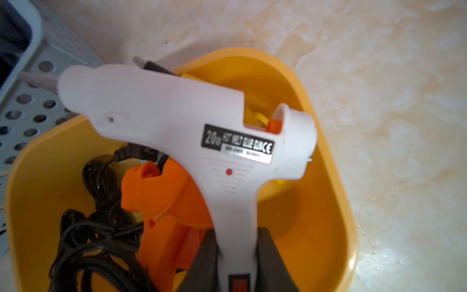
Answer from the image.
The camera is 16 cm above the floor.
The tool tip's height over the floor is 7 cm.
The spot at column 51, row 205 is 5 cm above the floor.
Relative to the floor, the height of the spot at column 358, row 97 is 0 cm.
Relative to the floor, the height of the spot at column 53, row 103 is 5 cm.
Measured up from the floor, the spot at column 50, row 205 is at 5 cm.
